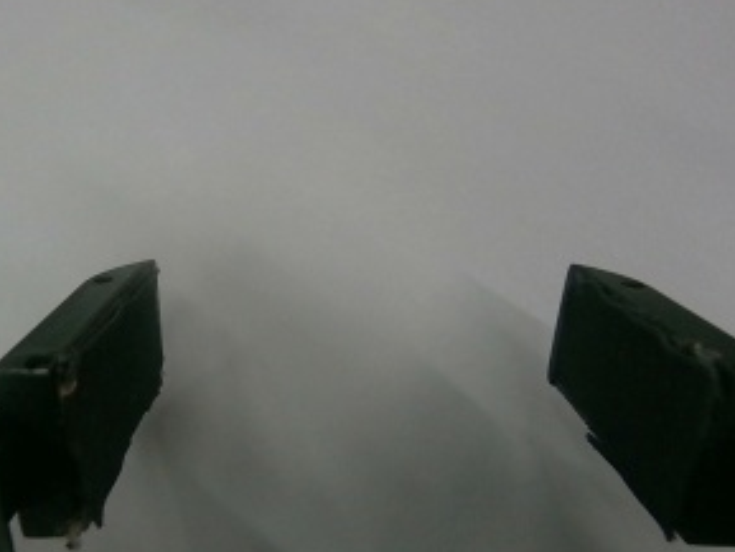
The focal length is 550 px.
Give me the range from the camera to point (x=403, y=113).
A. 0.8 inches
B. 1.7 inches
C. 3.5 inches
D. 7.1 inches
D
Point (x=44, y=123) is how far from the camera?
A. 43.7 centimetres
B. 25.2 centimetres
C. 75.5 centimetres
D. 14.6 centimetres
D
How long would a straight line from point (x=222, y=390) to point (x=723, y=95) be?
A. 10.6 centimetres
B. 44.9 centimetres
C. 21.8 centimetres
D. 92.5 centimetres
C
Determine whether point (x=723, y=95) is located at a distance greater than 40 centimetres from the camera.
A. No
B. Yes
A
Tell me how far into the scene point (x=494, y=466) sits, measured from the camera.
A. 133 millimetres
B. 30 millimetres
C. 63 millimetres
A
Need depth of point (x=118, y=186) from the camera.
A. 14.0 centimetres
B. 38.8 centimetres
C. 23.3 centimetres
A
